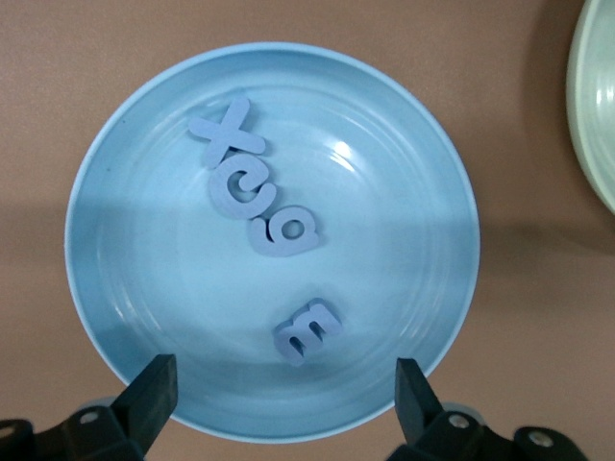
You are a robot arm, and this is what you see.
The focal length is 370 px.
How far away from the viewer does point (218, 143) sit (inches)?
7.0 inches
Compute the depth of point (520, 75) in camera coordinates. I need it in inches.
7.6 inches
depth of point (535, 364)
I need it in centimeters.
22.8 centimeters
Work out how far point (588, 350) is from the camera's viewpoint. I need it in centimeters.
22.8 centimeters
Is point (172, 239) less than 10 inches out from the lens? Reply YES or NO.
YES
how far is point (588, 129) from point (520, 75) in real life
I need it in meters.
0.043 meters
